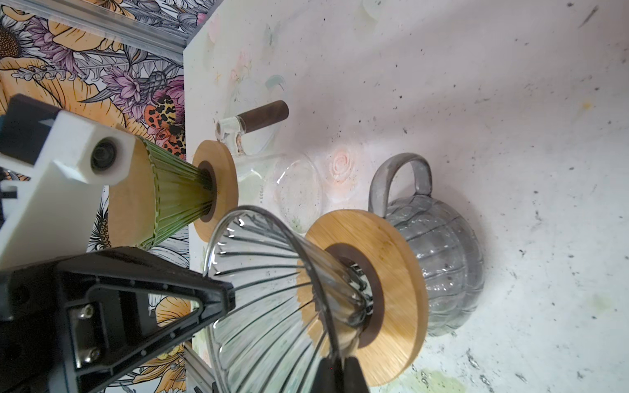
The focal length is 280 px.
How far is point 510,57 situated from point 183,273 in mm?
257

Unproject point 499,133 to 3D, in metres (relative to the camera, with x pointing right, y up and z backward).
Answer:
(0.138, 0.043, -0.197)

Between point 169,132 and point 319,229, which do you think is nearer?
point 319,229

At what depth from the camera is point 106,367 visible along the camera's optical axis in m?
0.14

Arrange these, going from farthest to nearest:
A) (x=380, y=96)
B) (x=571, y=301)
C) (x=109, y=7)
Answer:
(x=109, y=7) → (x=380, y=96) → (x=571, y=301)

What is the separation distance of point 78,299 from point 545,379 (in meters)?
0.28

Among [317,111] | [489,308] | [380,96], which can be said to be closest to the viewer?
[489,308]

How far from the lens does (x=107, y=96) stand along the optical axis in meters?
0.70

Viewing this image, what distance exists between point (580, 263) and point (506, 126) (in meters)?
0.10

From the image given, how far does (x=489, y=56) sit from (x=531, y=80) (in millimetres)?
36

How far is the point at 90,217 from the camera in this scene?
181 millimetres

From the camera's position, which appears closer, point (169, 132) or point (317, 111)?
point (317, 111)

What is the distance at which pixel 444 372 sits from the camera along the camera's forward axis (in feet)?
0.73

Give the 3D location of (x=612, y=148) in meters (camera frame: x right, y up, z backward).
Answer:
(0.177, 0.027, -0.151)

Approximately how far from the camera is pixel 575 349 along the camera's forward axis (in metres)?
0.16

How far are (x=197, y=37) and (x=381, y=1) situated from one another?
0.53 meters

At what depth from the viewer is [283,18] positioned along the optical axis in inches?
16.29

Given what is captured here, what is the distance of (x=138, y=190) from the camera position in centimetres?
22.2

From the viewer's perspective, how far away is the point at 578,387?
0.16 m

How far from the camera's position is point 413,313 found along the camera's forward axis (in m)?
0.13

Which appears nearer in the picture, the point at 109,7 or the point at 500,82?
the point at 500,82

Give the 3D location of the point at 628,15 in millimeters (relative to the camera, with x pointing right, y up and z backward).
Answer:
(180, 97, -150)

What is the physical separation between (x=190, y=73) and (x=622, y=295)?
79.9cm
